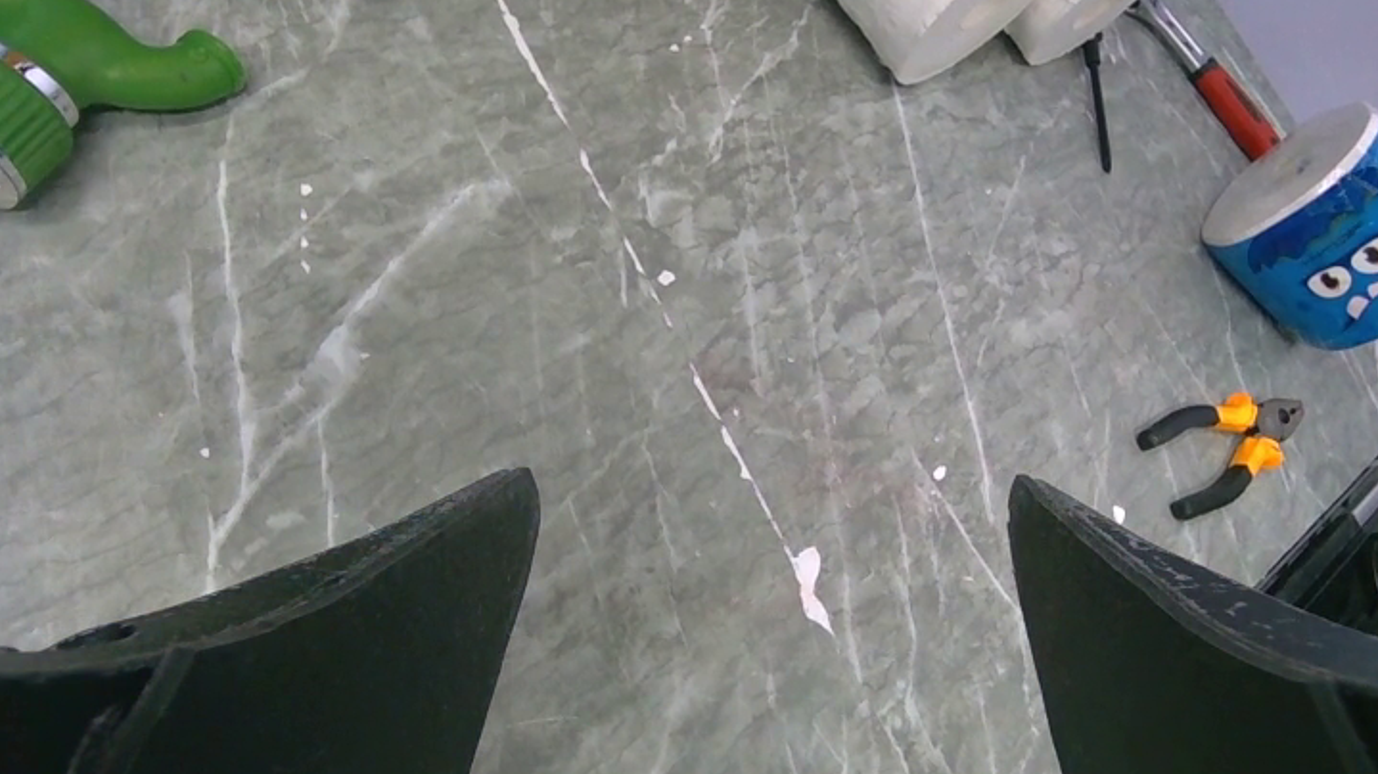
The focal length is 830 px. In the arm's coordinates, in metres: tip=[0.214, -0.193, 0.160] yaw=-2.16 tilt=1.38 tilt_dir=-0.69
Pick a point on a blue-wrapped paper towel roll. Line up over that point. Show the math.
Blue-wrapped paper towel roll: at (1344, 234)
Spot straight below the gripper: (567, 630)
Offset right in the image ≈ 0.374 m
Offset up in the image ≈ 0.236 m
Image right, in the arm's axes = (cos(yaw), sin(yaw)) = (cos(-2.16), sin(-2.16)) = (-0.556, -0.831)
Image up, in the arm's axes = (-sin(yaw), cos(yaw)) = (0.831, -0.556)
Move = offset right · image right + offset up · image up = 0.374 · (-0.556, -0.831) + 0.236 · (0.831, -0.556) = (-0.012, -0.442) m
Target = tip + move = (0.214, -0.193) + (-0.012, -0.442) = (0.202, -0.635) m
Distance to move = √((-0.012)² + (-0.442)²) = 0.442 m
Lined up to begin with (within 0.02 m)? 0.442 ≥ 0.02, so no
